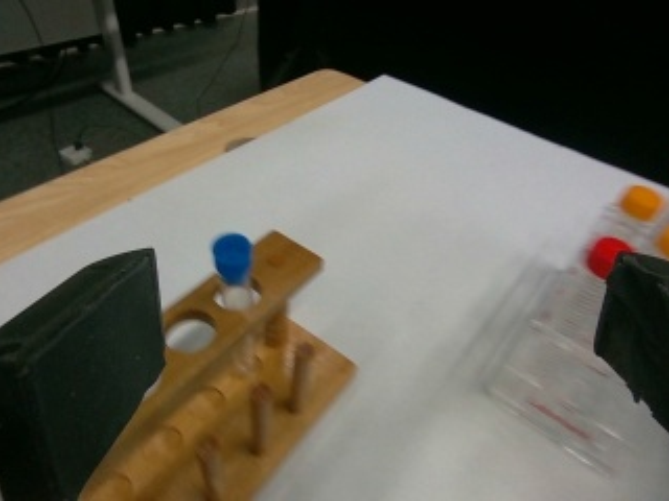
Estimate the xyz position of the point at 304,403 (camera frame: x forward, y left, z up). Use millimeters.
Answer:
(244, 16, -83)

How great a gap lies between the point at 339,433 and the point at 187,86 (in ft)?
6.147

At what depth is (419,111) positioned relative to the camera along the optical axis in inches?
21.98

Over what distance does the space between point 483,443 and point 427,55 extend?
1024 millimetres

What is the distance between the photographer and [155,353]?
8.4 centimetres

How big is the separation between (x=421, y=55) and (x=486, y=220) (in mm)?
829

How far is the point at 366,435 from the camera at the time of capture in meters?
0.260

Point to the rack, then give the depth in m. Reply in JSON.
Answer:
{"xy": [239, 397], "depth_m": 0.252}

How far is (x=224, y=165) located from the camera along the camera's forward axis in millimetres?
436

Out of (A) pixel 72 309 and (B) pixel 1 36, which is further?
(B) pixel 1 36

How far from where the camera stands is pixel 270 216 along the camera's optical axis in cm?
39.1

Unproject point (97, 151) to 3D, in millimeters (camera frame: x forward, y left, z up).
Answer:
(1461, 764, 320)

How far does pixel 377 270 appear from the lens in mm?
358

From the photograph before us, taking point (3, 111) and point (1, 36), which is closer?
point (1, 36)

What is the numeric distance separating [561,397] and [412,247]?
0.167 metres

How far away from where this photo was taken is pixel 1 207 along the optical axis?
15.39 inches

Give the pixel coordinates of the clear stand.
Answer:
[563,366]

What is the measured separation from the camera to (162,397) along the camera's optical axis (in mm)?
175

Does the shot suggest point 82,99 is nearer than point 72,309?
No
